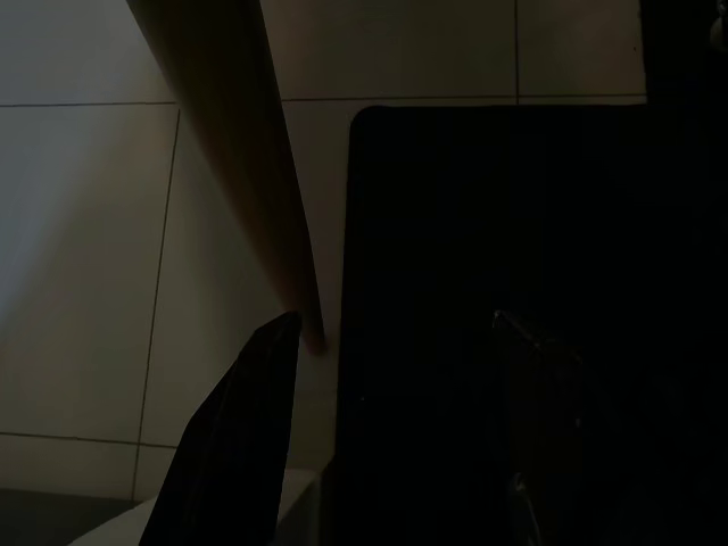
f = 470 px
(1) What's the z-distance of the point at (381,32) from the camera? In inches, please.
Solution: About 33.0 inches
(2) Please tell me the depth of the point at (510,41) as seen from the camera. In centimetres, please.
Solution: About 80.2 centimetres
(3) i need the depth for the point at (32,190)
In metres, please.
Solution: About 0.860 metres
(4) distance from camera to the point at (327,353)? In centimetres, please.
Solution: About 70.7 centimetres
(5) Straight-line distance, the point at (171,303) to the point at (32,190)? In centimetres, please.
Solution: About 35.4 centimetres
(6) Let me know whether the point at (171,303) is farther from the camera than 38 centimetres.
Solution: Yes
